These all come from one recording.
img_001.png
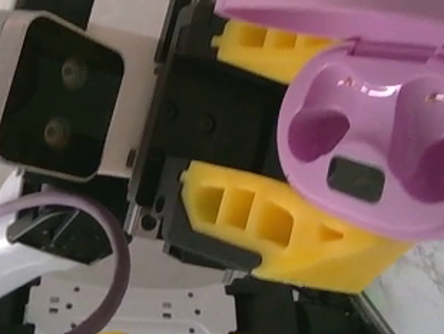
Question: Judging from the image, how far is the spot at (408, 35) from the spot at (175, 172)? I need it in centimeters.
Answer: 9.5

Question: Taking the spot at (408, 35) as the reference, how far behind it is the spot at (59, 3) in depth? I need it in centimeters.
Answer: 6.0

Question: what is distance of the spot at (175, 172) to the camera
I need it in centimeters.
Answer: 17.9

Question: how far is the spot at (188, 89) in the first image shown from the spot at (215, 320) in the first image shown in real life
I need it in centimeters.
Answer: 37.9

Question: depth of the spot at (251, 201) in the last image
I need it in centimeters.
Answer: 15.9

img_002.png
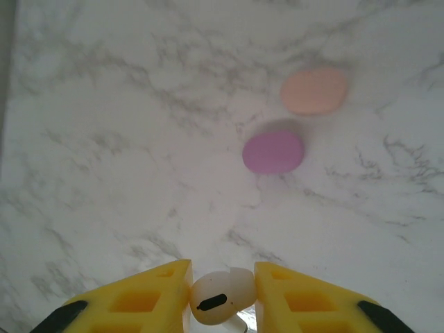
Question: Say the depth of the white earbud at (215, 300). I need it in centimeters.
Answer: 8.6

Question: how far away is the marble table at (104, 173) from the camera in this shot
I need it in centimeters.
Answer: 41.0

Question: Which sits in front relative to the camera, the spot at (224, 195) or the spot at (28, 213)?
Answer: spot at (224, 195)

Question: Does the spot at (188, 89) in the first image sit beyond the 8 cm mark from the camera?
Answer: yes

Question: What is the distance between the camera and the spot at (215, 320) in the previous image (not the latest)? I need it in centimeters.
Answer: 52.7

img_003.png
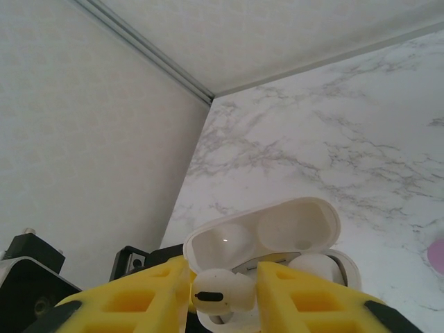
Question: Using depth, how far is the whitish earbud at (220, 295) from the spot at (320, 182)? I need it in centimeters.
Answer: 40.2

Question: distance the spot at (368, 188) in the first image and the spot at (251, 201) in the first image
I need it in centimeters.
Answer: 4.7

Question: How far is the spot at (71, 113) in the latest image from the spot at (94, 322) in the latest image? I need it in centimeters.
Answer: 66.6

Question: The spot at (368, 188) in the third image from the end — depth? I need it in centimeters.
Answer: 11.8

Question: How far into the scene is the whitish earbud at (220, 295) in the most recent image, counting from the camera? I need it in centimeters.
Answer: 9.1

